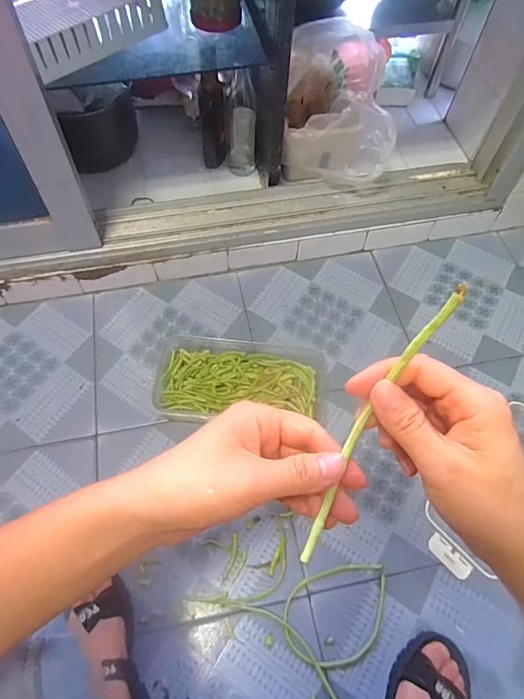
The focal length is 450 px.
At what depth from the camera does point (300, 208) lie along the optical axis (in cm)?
88.1

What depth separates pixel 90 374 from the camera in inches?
32.84

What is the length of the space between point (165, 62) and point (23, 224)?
1.168ft

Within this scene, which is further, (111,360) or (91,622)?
(111,360)

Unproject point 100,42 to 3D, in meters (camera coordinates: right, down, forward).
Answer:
(-0.255, -0.483, 0.673)

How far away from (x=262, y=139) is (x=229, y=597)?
2.658ft

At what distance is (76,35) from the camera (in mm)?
642

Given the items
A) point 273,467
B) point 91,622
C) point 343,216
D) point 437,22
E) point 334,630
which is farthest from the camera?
point 437,22

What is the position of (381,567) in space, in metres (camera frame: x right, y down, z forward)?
(0.178, 0.324, 0.716)

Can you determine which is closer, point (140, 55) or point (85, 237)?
point (140, 55)

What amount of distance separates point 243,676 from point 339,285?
0.669 metres

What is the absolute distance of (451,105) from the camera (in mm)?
1043

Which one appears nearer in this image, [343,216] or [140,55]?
[140,55]

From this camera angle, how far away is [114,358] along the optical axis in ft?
2.781

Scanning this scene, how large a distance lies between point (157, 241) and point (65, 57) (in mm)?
325

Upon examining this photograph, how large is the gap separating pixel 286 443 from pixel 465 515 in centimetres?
9.9

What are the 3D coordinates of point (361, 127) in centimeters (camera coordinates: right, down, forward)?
(19.8, -44.5, 88.0)

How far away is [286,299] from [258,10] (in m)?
0.503

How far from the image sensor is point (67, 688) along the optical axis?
33.3 centimetres

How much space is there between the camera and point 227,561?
0.714m

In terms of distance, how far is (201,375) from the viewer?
2.632ft

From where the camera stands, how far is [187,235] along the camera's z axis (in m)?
0.859

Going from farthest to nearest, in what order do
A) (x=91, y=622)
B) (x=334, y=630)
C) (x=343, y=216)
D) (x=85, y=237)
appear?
1. (x=343, y=216)
2. (x=85, y=237)
3. (x=334, y=630)
4. (x=91, y=622)
